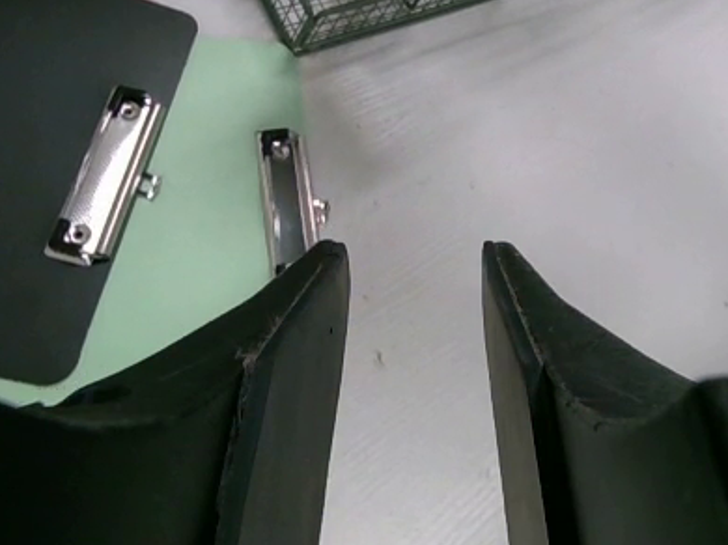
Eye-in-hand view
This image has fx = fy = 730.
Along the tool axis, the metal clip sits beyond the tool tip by 17 centimeters.
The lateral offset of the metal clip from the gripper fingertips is 8 centimeters left.
